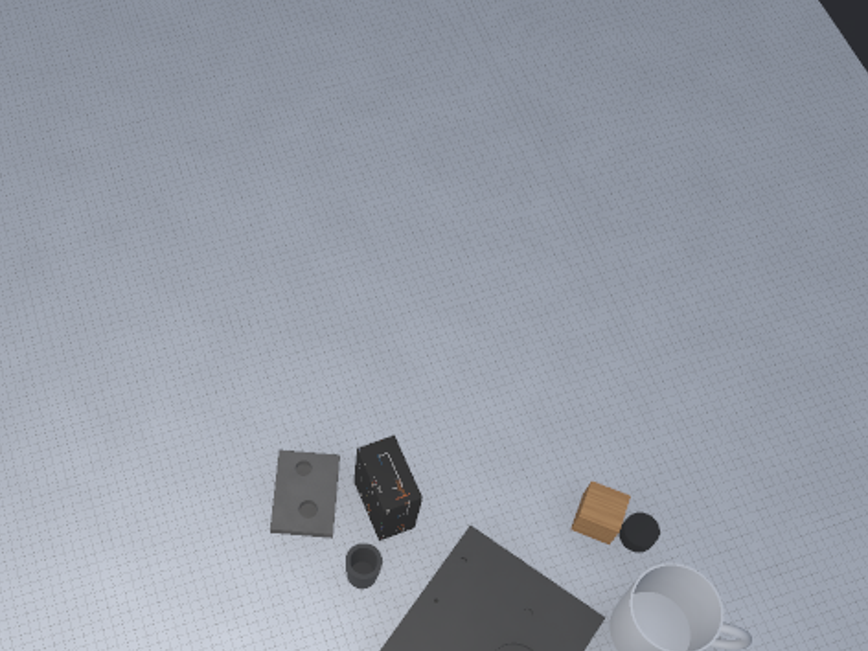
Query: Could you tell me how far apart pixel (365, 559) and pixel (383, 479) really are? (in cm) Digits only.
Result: 10.1
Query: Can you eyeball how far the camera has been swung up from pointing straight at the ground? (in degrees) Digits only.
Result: 29
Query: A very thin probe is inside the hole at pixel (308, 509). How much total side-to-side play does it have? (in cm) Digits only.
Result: 2.0
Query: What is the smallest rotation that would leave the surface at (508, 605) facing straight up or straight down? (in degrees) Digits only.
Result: 0
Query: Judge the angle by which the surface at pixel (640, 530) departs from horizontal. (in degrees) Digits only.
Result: 0
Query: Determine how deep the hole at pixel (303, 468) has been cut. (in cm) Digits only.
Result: 1.1
